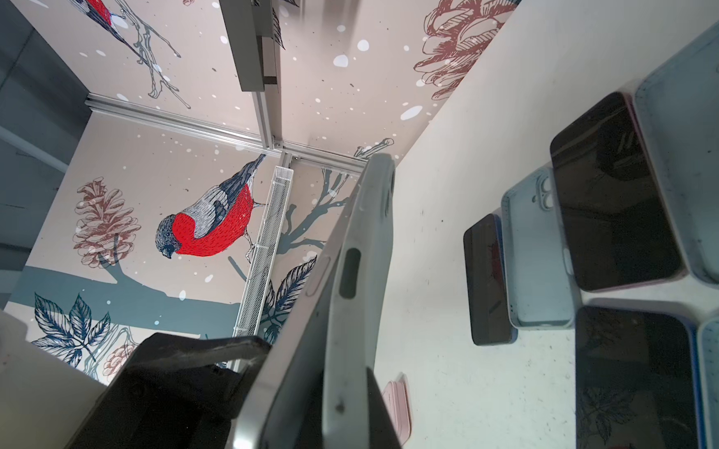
camera range gap point column 491, row 434 over point column 660, row 348 (centimetres) ... 12.8
point column 285, row 79 depth value (centimetres) ... 64.6
point column 161, row 245 camera range (centimetres) ... 75.4
estimated depth of point column 545, row 342 (centimetres) ... 27.1
estimated 3D distance, point column 285, row 79 to point column 139, row 238 (centimetres) ... 57.4
point column 161, row 245 to point column 355, row 363 dist (centimetres) ... 87.8
point column 139, row 238 rearward offset from point column 355, row 363 (centimetres) ... 66.9
